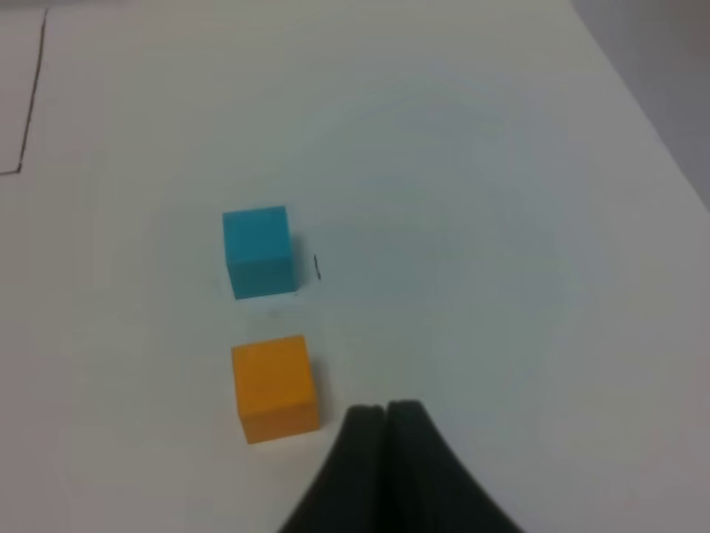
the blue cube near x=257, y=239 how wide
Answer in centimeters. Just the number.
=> 3.9
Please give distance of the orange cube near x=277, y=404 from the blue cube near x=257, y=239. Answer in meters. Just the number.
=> 0.111
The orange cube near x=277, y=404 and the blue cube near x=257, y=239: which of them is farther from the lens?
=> blue cube
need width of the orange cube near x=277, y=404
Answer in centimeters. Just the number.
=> 4.1
